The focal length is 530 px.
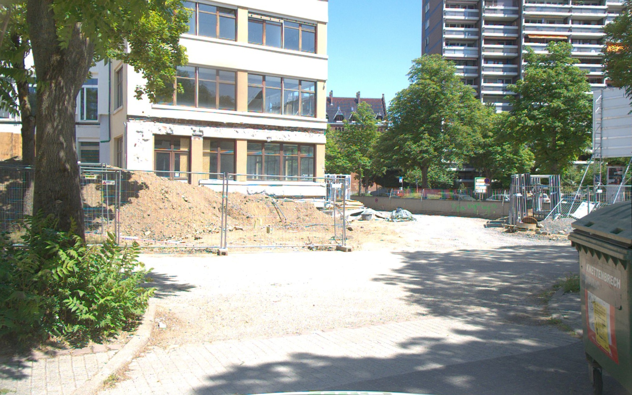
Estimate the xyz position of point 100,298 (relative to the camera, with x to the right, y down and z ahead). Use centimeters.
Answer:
(-222, 100, 535)

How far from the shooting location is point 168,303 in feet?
24.4

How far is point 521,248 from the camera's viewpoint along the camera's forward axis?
54.3 ft

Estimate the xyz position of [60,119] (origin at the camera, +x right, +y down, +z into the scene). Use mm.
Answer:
(-2886, -789, 5885)

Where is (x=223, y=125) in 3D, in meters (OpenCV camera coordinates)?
(-6.16, -4.17, 33.56)

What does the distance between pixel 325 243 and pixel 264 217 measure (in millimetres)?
6885

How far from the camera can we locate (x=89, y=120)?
35690 millimetres

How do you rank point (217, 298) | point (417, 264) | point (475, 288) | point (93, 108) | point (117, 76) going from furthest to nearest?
point (93, 108), point (117, 76), point (417, 264), point (475, 288), point (217, 298)

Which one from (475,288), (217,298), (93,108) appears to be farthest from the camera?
(93,108)

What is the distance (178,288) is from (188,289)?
25 centimetres

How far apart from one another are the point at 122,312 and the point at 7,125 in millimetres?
36380

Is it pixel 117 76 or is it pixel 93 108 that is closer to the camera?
pixel 117 76

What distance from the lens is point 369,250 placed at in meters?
15.1

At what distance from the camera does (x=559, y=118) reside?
36.1 m

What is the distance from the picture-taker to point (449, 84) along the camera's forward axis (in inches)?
1776

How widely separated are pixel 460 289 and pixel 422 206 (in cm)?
3314

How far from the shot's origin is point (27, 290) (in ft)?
17.4

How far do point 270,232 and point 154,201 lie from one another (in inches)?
167

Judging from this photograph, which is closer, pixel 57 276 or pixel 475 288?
pixel 57 276

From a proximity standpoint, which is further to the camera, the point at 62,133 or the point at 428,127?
the point at 428,127

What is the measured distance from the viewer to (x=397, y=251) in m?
15.2

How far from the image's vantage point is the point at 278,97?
1661 inches

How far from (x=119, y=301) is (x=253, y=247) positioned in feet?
30.6
